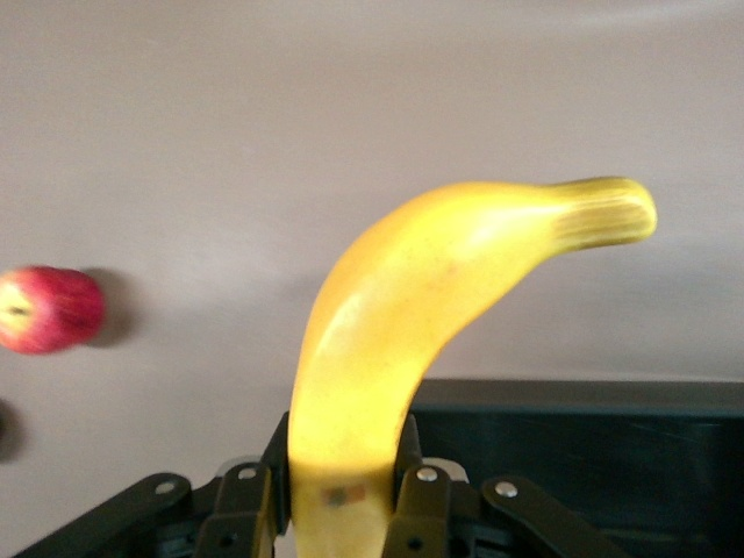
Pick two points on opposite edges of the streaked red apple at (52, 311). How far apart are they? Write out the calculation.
Physical size ≈ 6.4 cm
Opposite edges: (52, 267), (52, 352)
Size in the image = 352 - 267 = 85 px
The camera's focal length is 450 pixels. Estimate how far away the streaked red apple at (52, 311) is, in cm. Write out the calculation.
Depth = focal length * physical size / size in the image = 450 * 6.4 / 85 = 33.9 cm
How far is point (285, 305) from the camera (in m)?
0.368
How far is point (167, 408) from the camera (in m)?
0.383
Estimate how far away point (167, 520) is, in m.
0.104
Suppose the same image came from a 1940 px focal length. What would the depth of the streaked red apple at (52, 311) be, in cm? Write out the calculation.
Depth = focal length * physical size / size in the image = 1940 * 6.4 / 85 = 146.1 cm
